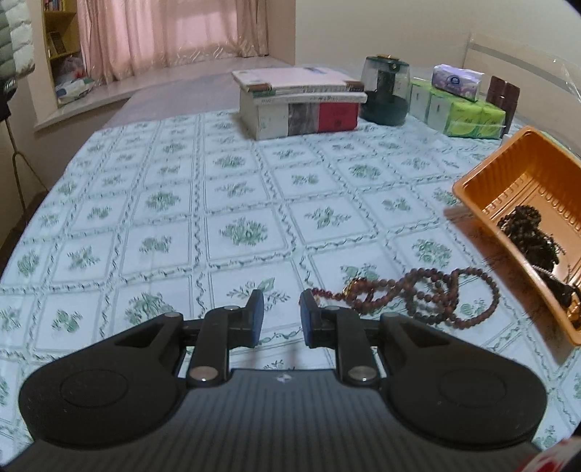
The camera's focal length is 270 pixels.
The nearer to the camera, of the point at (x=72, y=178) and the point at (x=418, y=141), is the point at (x=72, y=178).
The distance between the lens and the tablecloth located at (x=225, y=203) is 0.328 metres.
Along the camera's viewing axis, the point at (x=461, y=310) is 0.210 metres out.
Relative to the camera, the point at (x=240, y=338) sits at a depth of 0.091 metres.
